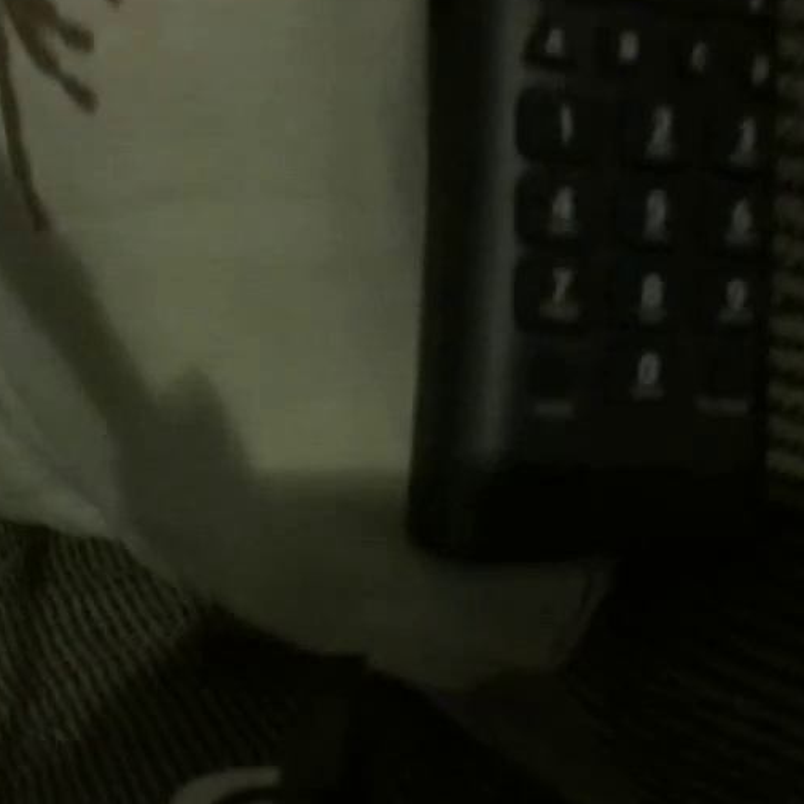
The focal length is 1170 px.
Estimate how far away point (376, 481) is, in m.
0.171
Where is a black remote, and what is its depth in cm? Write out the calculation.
Pixel: (624, 265)
Edges: (422, 259), (771, 274)
Span in the image = √((771 − 422)² + (274 − 259)²) = 349 px
Actual span ≈ 5.0 cm
Distance from the camera = focal length × actual span / span in the image = 1170 × 5.0 / 349 = 16.8 cm
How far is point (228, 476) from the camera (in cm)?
17.7
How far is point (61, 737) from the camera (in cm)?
35.9
